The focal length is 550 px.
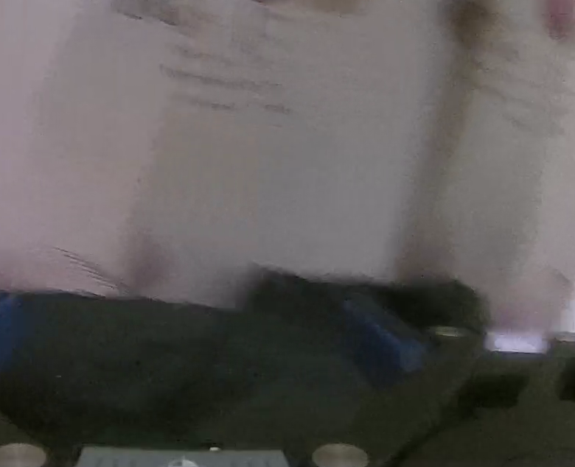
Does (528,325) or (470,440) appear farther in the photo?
(528,325)

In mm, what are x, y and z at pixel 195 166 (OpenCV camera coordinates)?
(-70, -51, 413)

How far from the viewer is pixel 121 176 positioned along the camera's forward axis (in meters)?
0.429

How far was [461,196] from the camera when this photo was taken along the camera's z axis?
480mm

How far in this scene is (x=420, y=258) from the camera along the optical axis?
51.0 cm

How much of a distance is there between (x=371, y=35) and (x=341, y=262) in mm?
201

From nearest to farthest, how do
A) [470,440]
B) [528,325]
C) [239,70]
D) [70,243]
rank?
[470,440]
[239,70]
[70,243]
[528,325]

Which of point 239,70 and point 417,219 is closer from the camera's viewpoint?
point 239,70

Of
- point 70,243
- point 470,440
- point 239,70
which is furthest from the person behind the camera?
point 70,243

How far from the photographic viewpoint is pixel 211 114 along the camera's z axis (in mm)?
394

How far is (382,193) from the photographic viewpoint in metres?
0.478

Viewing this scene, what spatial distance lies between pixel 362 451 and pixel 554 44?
459mm

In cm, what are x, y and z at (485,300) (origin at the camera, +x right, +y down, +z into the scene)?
(20.6, 7.2, 54.1)

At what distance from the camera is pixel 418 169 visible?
0.475 m

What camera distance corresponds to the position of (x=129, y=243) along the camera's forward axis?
448mm

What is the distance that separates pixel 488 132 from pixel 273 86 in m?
0.196

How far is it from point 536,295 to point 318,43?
0.369 metres

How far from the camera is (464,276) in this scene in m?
0.522

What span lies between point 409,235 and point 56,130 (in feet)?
1.064

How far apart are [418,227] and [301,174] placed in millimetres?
129

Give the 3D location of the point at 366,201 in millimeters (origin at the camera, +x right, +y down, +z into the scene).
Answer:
(69, -27, 477)

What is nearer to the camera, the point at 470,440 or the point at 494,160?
the point at 470,440

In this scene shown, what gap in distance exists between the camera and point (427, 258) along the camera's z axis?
0.510 m
